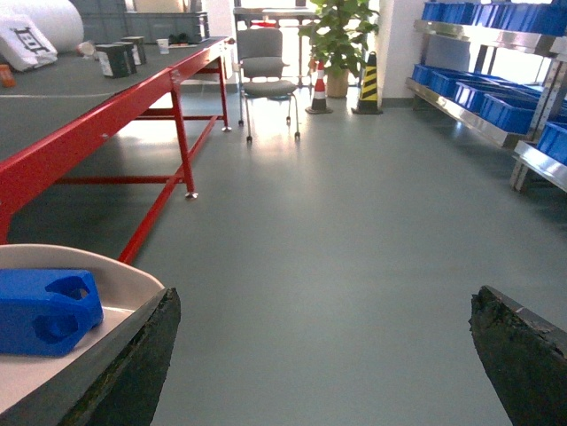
closer one (the spot at (16, 396), the spot at (493, 339)) - The spot at (493, 339)
the spot at (540, 127) camera depth - 2243 millimeters
the spot at (111, 56) distance to camera - 1527 millimeters
